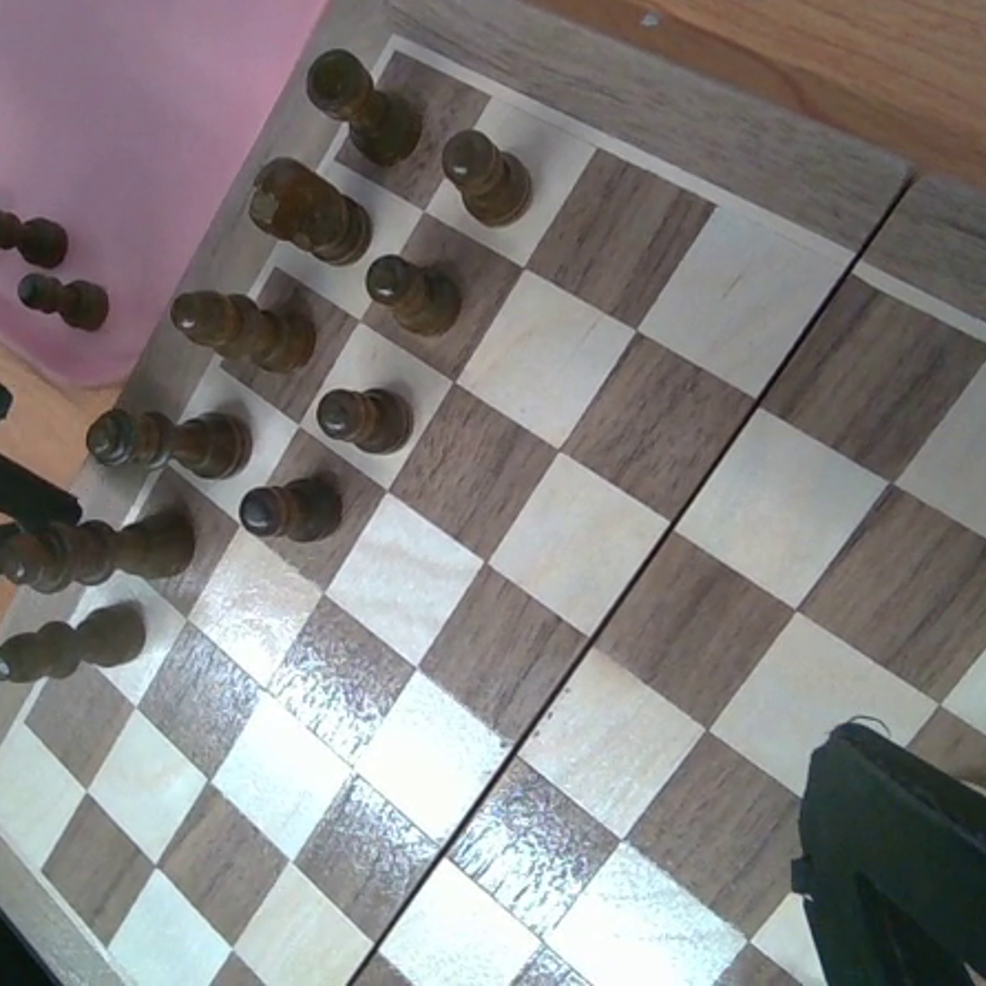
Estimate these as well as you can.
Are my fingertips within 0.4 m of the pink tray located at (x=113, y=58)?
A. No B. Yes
B
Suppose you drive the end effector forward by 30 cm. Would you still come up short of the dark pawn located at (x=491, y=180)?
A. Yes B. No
B
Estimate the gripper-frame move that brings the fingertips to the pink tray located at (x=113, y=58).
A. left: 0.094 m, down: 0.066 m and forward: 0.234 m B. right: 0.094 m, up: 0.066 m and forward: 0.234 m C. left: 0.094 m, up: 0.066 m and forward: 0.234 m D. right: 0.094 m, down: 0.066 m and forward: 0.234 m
C
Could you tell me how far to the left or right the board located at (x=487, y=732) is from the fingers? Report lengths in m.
Right: 0.020 m
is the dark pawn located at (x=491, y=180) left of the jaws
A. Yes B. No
B
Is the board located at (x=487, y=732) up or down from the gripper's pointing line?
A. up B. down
B
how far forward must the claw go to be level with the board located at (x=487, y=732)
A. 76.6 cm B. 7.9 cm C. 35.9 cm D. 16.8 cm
B
